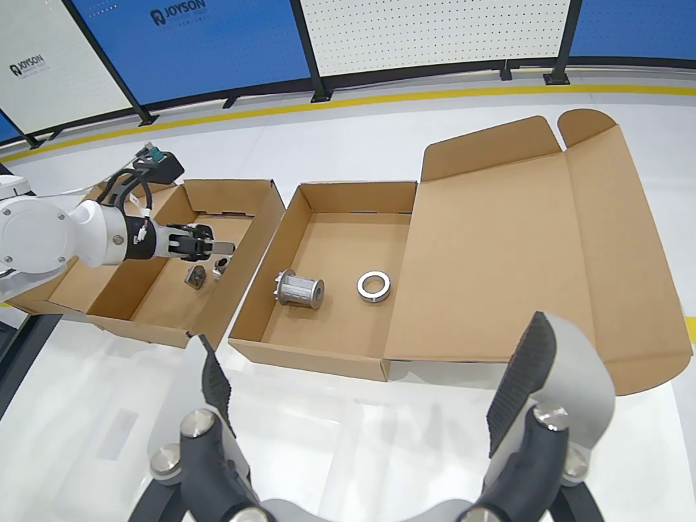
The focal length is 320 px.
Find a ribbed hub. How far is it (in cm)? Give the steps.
Position in the image: (299, 288)
Endpoints: (276, 285), (323, 293)
Size in pixels = √((323 − 276)² + (293 − 285)²) = 48 px
Actual size ≈ 6.7 cm
Depth = focal length × actual size ÷ size in pixels = 320 × 6.7 ÷ 48 = 44.7 cm
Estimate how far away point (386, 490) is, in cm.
34.5
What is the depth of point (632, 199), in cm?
29.7
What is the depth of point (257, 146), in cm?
136.6
